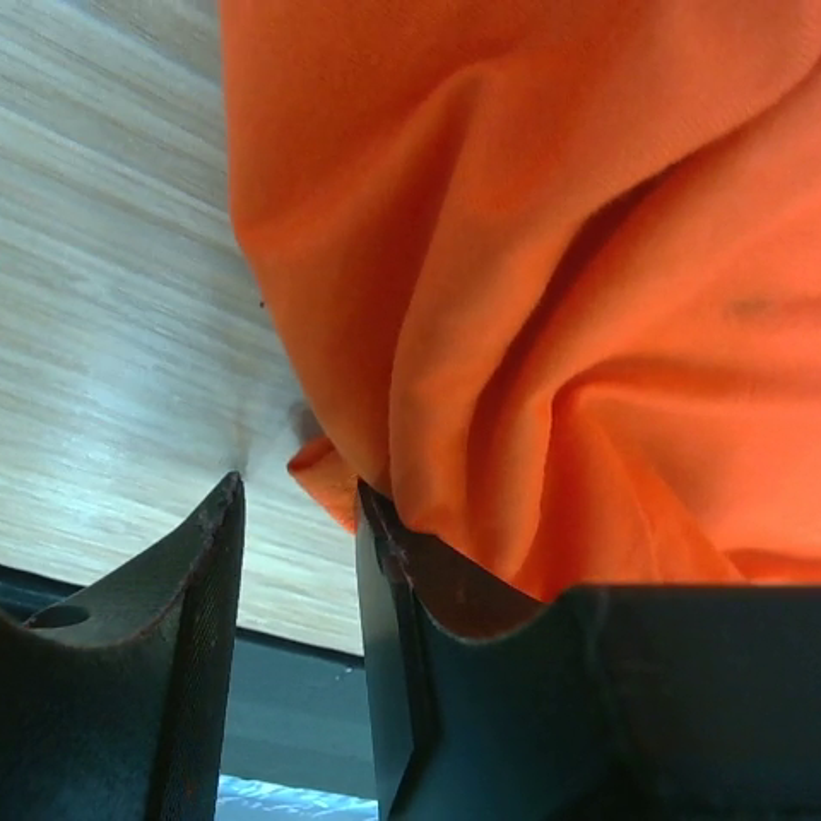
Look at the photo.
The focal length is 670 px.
Distance from the end of the fingers to the shirt at (x=573, y=291), please. Tell me briefly. From the fingertips, the distance to the shirt at (x=573, y=291) comes to 74 millimeters.
